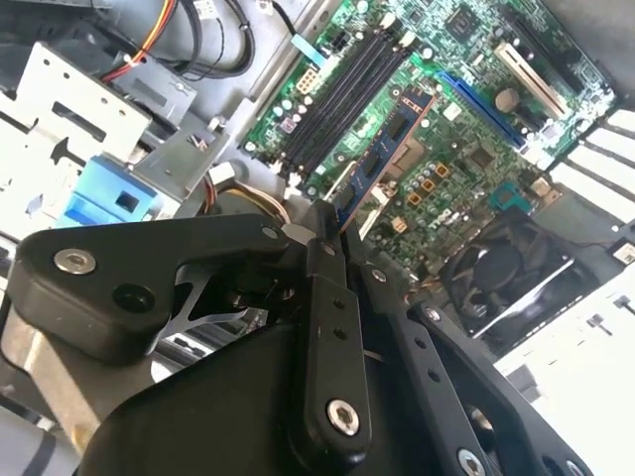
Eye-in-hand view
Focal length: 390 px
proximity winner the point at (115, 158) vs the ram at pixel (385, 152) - the ram at pixel (385, 152)
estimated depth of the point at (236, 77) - 350 millimeters
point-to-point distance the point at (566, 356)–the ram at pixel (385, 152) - 513 millimeters
